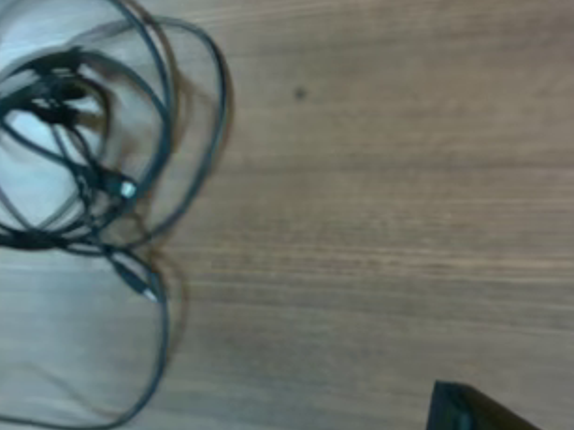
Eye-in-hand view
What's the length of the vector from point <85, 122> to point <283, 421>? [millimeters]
about 197mm
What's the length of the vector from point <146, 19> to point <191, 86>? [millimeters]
about 47mm
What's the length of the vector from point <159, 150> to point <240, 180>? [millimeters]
about 49mm
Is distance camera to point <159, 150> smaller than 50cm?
yes
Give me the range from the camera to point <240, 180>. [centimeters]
about 31.8cm
